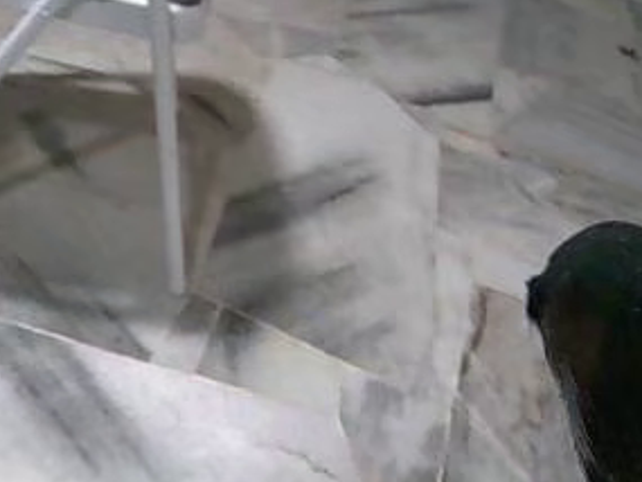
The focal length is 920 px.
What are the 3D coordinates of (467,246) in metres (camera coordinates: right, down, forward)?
(0.216, 0.008, 1.427)

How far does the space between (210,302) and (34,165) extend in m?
0.339

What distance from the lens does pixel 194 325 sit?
45.04 inches

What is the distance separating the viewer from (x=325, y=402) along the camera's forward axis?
3.669 ft

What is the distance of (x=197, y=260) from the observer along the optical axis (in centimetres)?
123.1

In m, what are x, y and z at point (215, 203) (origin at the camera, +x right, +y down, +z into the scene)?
(-0.155, -0.055, 1.325)

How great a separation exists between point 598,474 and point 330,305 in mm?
1147

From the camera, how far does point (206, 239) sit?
126.6 cm

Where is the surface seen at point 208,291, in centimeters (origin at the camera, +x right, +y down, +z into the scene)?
(-14.8, 6.6, 119.4)

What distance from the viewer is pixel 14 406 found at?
974 millimetres

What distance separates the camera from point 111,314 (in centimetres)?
111.4

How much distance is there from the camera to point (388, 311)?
1.269m

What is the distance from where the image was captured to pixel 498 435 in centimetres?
116.6

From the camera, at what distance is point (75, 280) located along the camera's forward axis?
113.7cm
